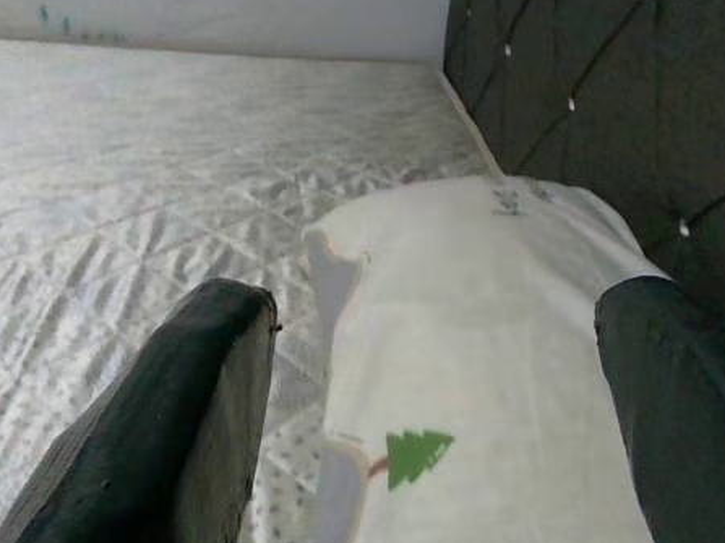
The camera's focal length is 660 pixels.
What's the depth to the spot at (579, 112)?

744 mm from the camera.

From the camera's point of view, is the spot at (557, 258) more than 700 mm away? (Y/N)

N

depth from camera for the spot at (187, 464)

I'd estimate 65 mm.

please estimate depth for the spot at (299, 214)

About 850 mm.

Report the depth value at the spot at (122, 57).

Around 1291 mm.

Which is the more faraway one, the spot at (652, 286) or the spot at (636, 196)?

The spot at (636, 196) is more distant.

